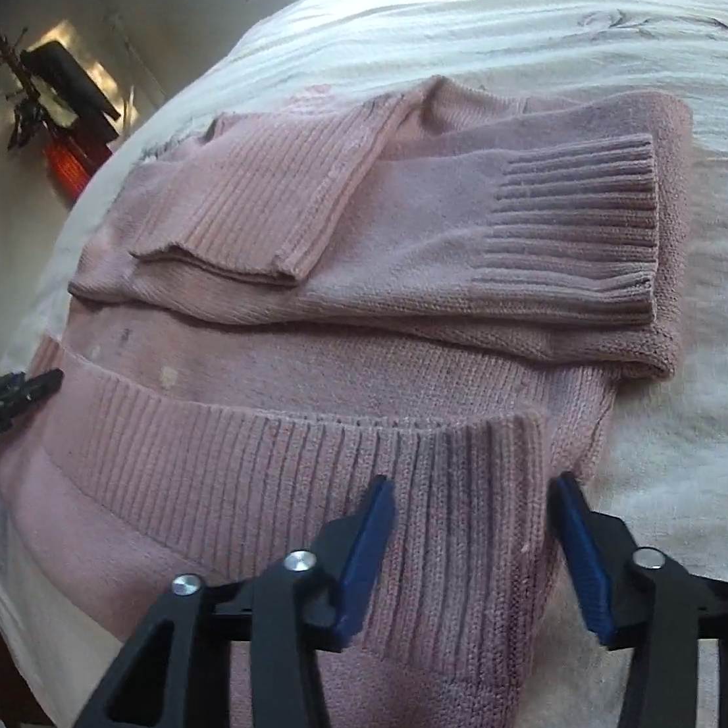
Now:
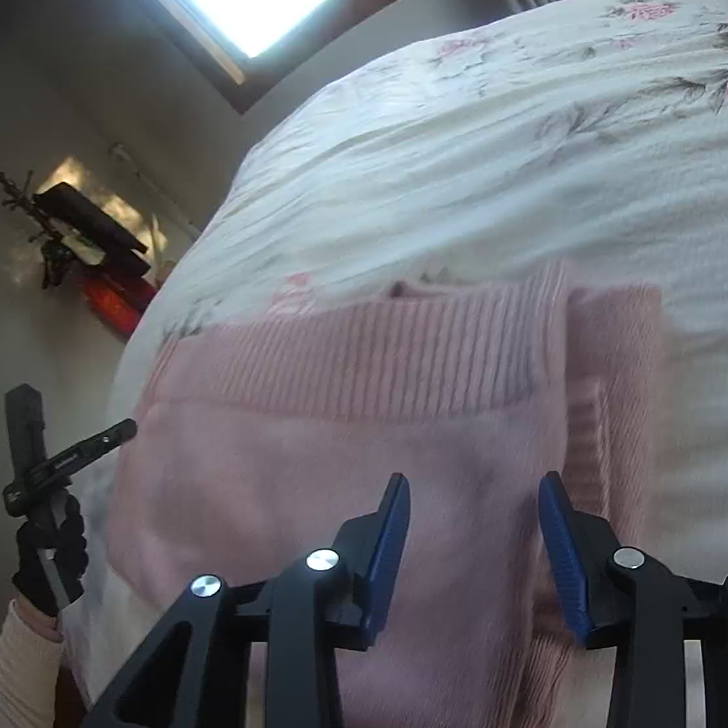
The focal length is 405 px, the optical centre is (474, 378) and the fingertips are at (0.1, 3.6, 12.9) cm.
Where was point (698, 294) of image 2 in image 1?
[720, 131]
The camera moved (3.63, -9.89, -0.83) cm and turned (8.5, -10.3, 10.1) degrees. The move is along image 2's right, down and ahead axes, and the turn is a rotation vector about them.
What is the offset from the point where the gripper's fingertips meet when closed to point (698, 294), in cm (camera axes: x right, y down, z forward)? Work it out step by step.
In image 1: (720, 131)
Lens distortion: too large to triangulate
Depth by eye ≈ 16.4 cm
Right of the camera ≈ 10.4 cm
Down from the camera ≈ -3.9 cm
From the fingertips = (right, down, depth) - fingertips = (10.4, -3.9, 16.4) - (0.1, 3.6, 12.9) = (10.3, -7.5, 3.5) cm
Between the fingers? no
